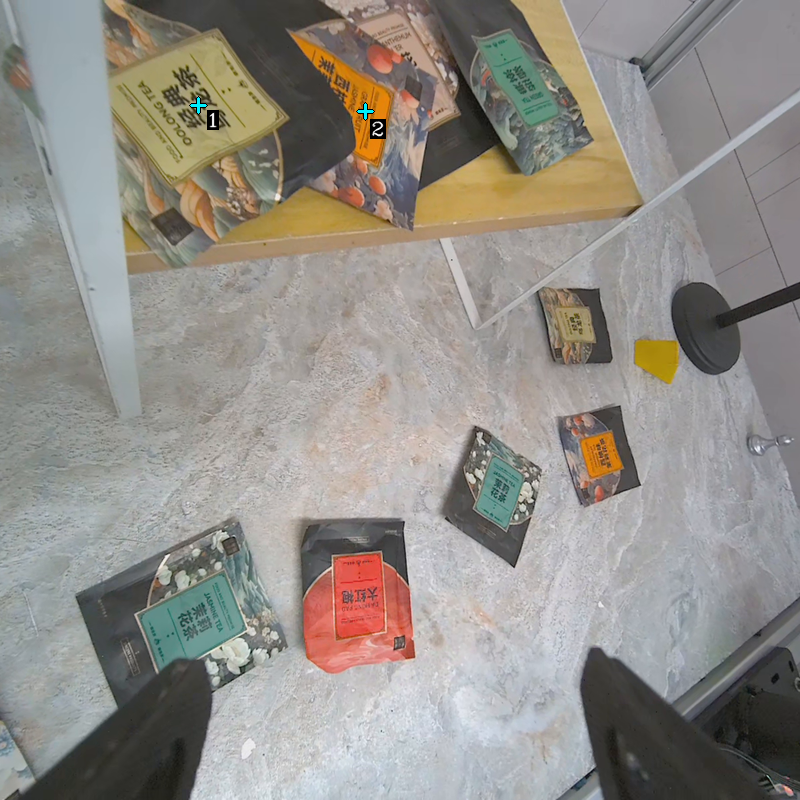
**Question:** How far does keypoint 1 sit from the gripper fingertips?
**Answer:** around 16.9 cm

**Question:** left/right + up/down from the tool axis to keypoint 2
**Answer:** left 1.3 cm; up 11.0 cm

